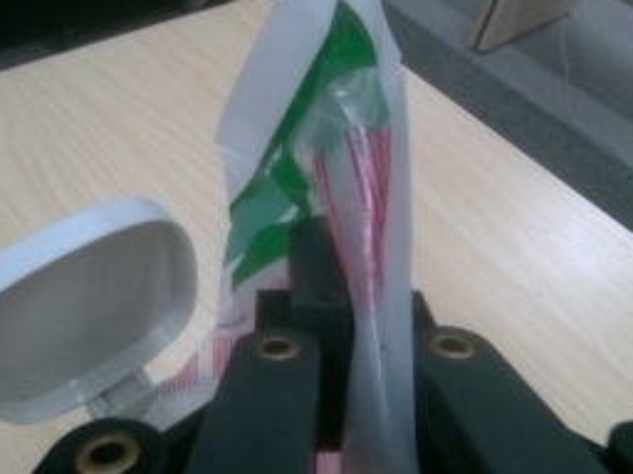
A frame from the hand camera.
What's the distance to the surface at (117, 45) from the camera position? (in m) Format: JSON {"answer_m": 0.462}
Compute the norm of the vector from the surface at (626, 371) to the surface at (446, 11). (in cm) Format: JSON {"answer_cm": 161.0}
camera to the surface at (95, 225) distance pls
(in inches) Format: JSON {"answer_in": 5.4}
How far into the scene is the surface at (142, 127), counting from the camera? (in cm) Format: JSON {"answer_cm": 40.8}
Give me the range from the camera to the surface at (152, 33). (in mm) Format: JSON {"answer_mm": 479}
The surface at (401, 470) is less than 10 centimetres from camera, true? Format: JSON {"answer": true}
